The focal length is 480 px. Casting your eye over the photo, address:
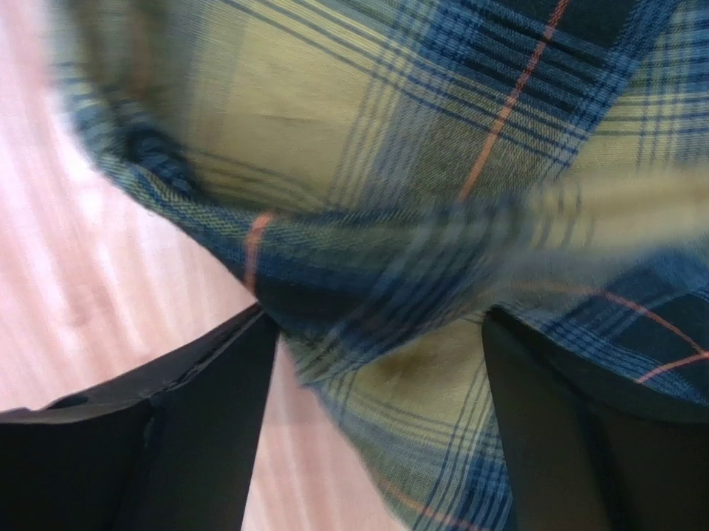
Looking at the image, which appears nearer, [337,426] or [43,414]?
[43,414]

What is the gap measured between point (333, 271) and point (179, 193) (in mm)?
47

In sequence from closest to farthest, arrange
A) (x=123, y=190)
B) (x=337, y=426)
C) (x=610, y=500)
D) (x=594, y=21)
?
1. (x=610, y=500)
2. (x=594, y=21)
3. (x=123, y=190)
4. (x=337, y=426)

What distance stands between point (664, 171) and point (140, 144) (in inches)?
5.60

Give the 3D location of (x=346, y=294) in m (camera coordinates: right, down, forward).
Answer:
(-0.002, 0.008, 0.137)

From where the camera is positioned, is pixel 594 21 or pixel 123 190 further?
pixel 123 190

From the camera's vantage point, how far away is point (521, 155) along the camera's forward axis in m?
0.127

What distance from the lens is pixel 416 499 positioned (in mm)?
185

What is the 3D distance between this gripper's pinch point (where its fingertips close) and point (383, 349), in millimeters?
10

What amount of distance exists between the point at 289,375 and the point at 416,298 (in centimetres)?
6.3

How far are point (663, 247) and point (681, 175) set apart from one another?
2.1cm

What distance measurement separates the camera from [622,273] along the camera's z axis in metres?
0.135

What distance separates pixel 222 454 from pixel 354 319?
0.174 ft

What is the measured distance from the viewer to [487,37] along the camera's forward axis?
0.114 m

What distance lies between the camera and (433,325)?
147 mm

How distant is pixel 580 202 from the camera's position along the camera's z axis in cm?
12.9

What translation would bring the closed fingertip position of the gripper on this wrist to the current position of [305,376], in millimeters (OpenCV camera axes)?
(-24, 20, 11)

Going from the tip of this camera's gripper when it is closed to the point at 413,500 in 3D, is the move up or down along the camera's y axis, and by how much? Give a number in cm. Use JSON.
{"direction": "down", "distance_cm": 7.6}

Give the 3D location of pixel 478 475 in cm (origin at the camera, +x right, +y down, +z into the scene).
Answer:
(4.6, 7.7, 17.2)

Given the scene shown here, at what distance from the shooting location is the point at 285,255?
13.5 centimetres

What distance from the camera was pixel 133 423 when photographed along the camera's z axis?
67 millimetres

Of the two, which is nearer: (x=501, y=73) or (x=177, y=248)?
(x=501, y=73)

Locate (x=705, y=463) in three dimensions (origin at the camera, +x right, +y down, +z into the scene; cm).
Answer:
(3.7, 2.1, 4.7)

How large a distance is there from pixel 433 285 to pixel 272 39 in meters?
0.077

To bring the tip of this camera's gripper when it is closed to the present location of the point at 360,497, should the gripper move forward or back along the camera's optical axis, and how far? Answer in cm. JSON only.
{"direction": "forward", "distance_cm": 6.1}

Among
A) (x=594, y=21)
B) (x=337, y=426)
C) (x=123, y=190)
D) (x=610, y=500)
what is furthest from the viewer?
(x=337, y=426)

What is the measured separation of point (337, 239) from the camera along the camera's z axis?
0.444ft
